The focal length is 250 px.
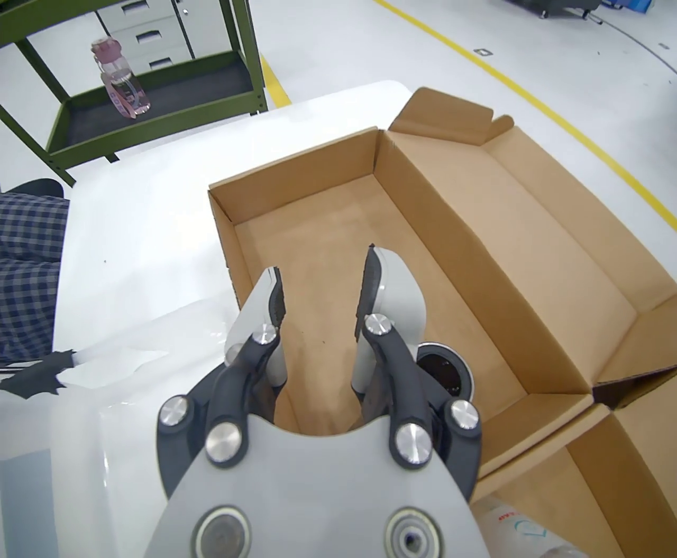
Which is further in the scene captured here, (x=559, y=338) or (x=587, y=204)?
(x=587, y=204)

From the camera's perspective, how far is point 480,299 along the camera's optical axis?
9.35 inches

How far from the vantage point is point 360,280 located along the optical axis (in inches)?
10.92

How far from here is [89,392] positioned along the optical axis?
24.0cm

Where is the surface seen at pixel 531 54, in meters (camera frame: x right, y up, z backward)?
(1.395, 1.500, -1.581)

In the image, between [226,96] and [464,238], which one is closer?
[464,238]

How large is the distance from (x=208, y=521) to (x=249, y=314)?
0.063m

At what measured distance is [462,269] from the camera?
0.246 meters

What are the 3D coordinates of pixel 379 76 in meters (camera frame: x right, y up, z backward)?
(0.295, 1.194, -1.508)

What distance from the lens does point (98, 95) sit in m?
0.778

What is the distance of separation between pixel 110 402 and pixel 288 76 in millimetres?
1915

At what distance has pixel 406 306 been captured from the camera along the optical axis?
0.328 ft

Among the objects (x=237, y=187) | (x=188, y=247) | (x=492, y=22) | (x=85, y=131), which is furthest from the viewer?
(x=492, y=22)

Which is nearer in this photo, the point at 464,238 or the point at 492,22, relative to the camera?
the point at 464,238

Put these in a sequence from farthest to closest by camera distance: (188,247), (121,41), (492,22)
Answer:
(492,22) → (121,41) → (188,247)

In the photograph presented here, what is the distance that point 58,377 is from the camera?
0.172 metres

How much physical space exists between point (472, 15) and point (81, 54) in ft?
10.956

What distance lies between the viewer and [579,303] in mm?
210

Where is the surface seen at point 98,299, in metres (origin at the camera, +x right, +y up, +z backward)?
(-0.282, -0.036, -0.293)

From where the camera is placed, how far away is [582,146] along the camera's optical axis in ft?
3.795

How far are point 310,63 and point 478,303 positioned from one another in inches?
78.86

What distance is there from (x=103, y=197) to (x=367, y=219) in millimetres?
399

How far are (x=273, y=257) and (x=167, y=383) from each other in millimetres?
166
